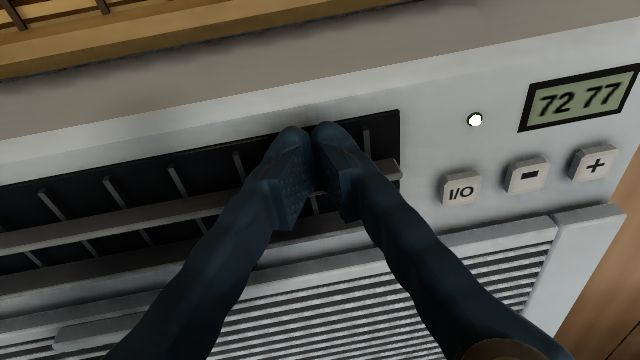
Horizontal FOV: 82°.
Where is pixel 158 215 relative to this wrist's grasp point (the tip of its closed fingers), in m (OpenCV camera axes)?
(-0.078, 0.031, 0.007)

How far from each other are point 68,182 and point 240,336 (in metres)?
0.16

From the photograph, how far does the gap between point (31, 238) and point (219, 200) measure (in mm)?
96

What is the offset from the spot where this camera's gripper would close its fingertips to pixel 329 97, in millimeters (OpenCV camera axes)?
(7, -27, 0)

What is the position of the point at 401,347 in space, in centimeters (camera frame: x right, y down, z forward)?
(7.3, 15.0, 33.1)

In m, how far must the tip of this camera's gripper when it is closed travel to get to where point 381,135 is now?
0.04

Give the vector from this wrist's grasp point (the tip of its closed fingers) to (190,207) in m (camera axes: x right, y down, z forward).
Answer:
(-0.062, 0.027, 0.009)

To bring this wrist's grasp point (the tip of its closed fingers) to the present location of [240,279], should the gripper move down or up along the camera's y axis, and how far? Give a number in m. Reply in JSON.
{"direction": "down", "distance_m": 0.045}

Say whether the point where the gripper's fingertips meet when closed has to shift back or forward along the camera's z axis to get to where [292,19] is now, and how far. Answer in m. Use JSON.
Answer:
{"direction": "forward", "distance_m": 0.029}

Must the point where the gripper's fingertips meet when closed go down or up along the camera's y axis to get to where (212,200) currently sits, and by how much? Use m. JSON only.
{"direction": "down", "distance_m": 0.023}

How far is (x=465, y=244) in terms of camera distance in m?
0.24

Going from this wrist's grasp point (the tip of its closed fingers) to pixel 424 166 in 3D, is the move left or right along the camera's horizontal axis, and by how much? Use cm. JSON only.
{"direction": "right", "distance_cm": 6.3}

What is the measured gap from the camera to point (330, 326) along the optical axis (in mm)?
285

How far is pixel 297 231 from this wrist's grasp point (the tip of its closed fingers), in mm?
53

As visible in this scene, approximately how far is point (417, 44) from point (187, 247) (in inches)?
6.57

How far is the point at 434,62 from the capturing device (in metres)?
0.18

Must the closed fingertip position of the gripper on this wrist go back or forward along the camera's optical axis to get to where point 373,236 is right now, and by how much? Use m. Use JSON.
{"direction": "back", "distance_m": 0.048}

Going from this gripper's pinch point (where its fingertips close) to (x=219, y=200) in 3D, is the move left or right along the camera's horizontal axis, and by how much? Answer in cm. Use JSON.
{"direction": "left", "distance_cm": 4.8}

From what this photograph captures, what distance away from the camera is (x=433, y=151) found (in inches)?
8.09

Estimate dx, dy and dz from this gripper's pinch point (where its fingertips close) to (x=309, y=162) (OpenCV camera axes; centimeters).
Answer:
(-0.2, 0.5, -1.1)
